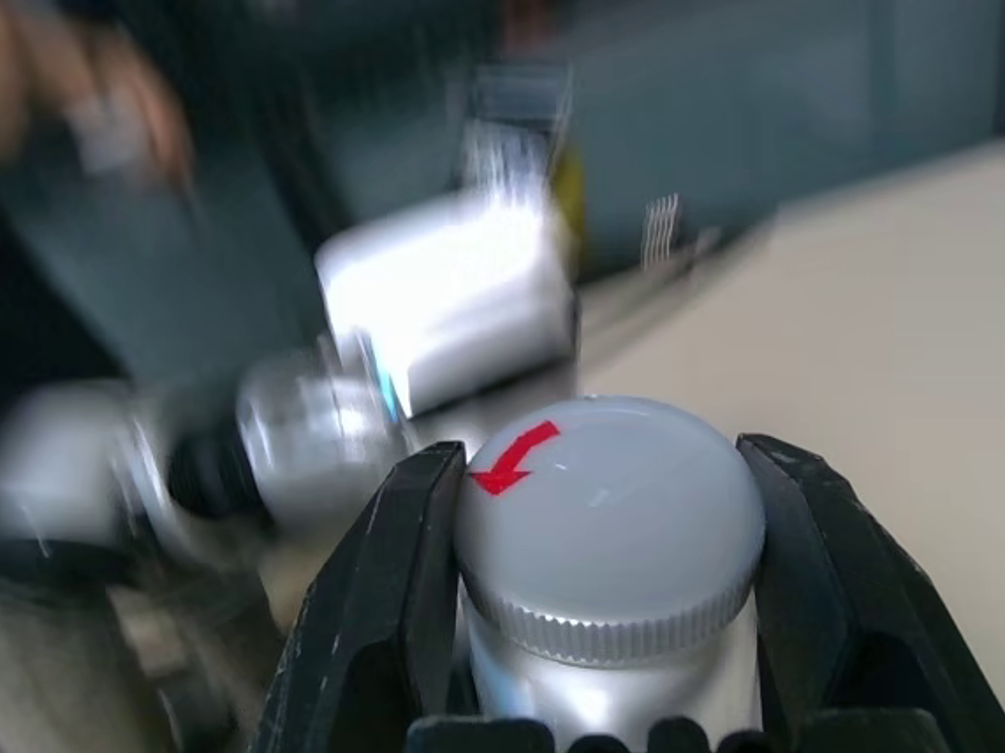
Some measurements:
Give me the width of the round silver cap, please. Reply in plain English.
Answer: 0.047 metres, roughly.
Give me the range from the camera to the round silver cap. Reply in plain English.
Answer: 0.107 metres or so.
